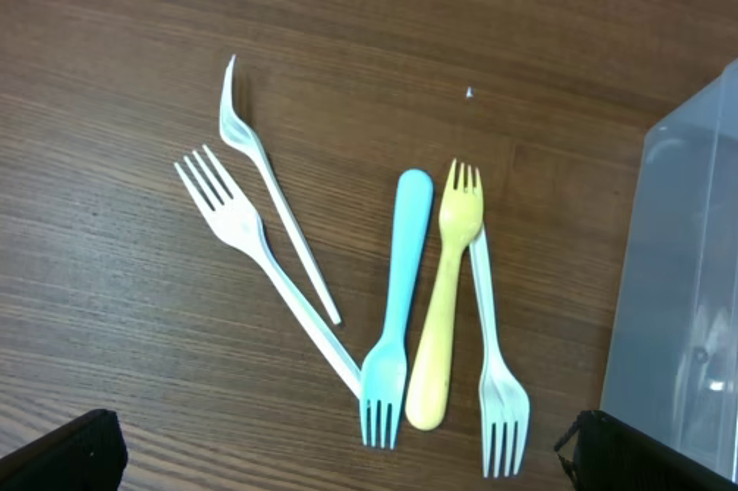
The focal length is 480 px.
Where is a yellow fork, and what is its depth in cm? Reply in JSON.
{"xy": [462, 198], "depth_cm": 28.3}
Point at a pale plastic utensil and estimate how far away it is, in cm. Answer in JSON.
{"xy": [385, 364], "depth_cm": 26.1}
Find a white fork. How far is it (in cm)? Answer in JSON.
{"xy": [225, 205], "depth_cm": 27.3}
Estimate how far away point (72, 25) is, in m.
0.29
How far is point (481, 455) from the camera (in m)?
0.26
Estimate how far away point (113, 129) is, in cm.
27.9
